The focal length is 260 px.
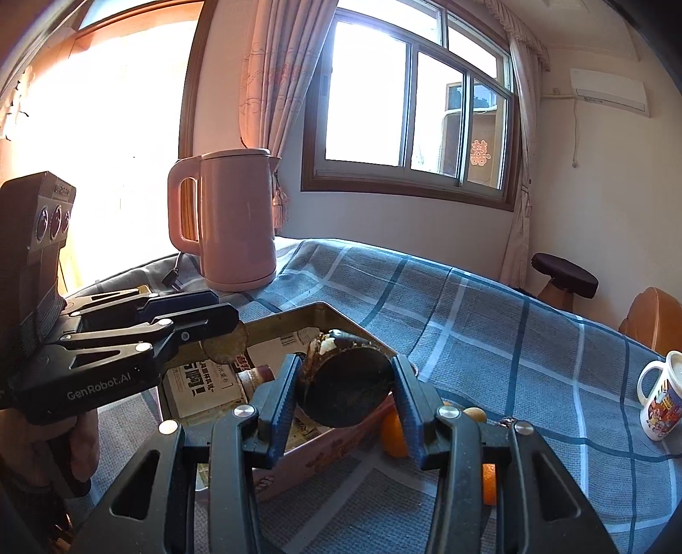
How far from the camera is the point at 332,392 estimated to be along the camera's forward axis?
9.7 centimetres

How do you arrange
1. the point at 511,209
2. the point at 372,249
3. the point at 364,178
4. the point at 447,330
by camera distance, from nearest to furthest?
1. the point at 447,330
2. the point at 372,249
3. the point at 364,178
4. the point at 511,209

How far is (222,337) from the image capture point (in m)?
0.150

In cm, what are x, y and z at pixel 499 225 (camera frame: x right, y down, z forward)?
(129.5, -57.0, 185.3)

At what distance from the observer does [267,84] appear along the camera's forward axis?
2.414ft

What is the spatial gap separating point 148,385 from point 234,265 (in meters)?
0.336

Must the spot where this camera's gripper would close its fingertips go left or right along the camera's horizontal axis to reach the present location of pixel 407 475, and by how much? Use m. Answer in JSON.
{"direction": "right", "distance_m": 0.047}

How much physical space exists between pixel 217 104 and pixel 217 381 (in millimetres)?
1083

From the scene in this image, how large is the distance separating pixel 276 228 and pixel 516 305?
0.917m

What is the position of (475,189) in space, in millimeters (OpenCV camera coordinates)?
(972, -772, 1656)

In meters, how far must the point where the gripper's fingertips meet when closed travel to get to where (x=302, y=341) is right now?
0.178

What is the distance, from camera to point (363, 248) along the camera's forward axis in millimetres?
454

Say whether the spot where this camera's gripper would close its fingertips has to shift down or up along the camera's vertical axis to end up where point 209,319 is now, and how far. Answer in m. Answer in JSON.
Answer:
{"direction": "up", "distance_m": 0.021}

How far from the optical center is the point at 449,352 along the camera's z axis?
11.39 inches

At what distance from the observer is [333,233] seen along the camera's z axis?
1.264 m

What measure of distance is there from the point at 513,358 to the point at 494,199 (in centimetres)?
195.6

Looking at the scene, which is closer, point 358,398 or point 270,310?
point 358,398

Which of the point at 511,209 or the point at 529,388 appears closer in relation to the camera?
the point at 529,388

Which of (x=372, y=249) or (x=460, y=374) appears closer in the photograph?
(x=460, y=374)

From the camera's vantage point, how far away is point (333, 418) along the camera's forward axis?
3.94 inches

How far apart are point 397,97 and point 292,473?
1635 millimetres

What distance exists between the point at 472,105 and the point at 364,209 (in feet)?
3.926

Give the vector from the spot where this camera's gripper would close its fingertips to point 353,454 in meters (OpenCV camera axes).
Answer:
(0.006, 0.089, 0.047)

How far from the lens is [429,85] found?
46.82 inches

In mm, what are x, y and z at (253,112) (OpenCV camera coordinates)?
(-352, -704, 793)

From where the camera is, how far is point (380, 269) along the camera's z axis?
1.363 ft

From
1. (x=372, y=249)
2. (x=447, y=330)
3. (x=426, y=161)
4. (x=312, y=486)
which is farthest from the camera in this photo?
(x=426, y=161)
